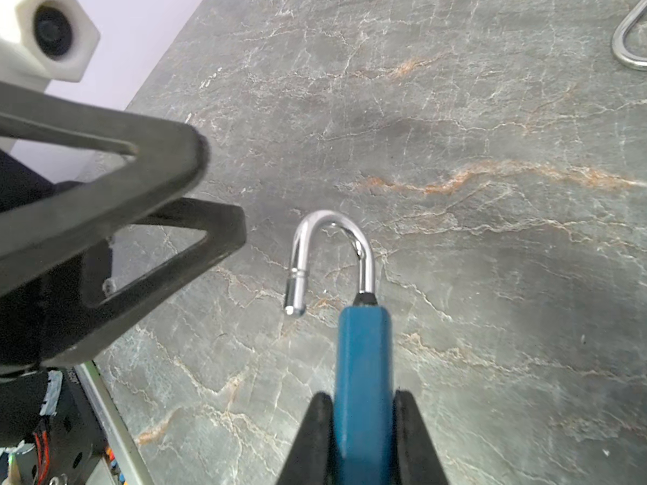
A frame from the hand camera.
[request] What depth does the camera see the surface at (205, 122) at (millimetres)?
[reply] The camera is 412 mm from the surface at (205, 122).
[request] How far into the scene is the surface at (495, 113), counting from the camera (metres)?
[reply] Roughly 0.226 m.
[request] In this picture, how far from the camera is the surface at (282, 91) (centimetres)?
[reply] 35.8 cm, roughly.
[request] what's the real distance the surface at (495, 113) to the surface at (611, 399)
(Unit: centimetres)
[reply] My estimate is 16.3 cm.
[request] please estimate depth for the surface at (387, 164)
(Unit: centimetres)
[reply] Maybe 26.0 cm.
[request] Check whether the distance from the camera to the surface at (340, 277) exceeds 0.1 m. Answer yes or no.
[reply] Yes.
